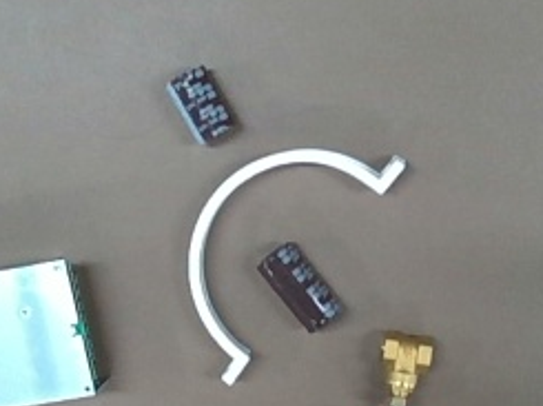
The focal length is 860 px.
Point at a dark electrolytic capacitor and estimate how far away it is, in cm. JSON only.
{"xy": [293, 276], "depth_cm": 59.9}
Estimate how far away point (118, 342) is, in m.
0.638
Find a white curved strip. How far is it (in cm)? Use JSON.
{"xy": [326, 158], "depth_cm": 58.8}
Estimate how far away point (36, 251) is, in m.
0.627
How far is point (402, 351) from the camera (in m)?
0.604
